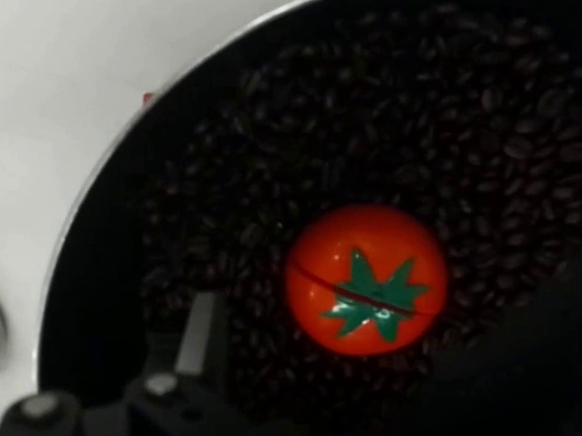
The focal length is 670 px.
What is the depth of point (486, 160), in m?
0.265
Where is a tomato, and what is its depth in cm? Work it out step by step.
Pixel: (363, 266)
Edge pixels: (285, 279), (446, 279)
Apparent size = 446 - 285 = 161 px
Actual size ≈ 6.1 cm
Depth = focal length × actual size / apparent size = 670 × 6.1 / 161 = 25.4 cm
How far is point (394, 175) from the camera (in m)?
0.272
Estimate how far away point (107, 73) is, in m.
0.288
